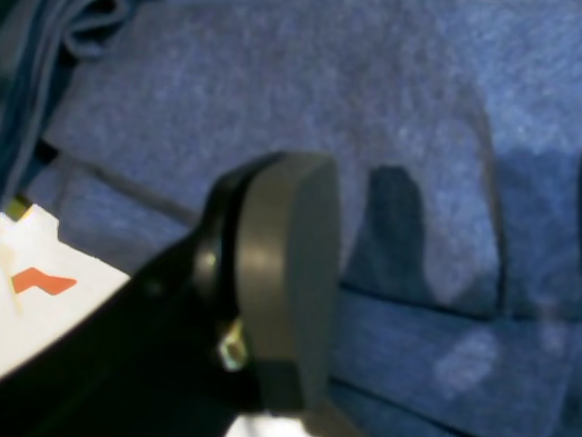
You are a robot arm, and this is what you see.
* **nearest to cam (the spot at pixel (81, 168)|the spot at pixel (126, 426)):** The spot at pixel (126, 426).
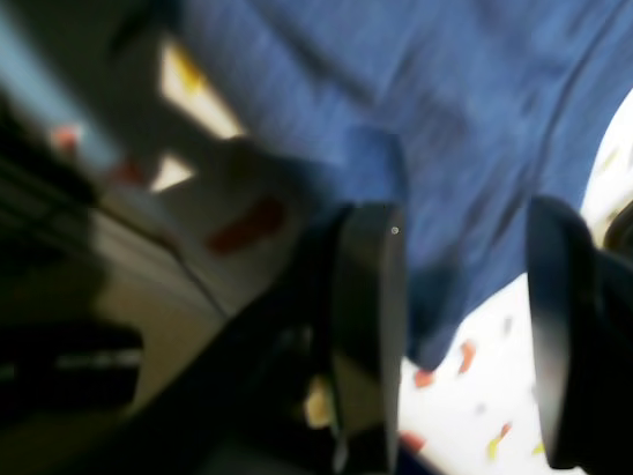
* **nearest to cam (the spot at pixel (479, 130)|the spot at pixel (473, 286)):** The spot at pixel (479, 130).
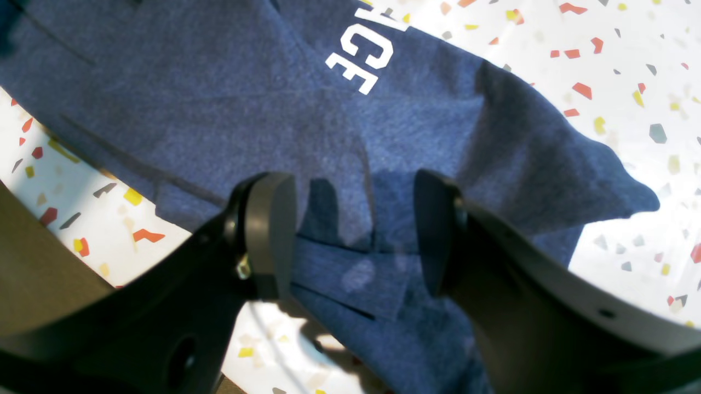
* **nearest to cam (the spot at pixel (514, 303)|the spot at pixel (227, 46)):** The spot at pixel (514, 303).
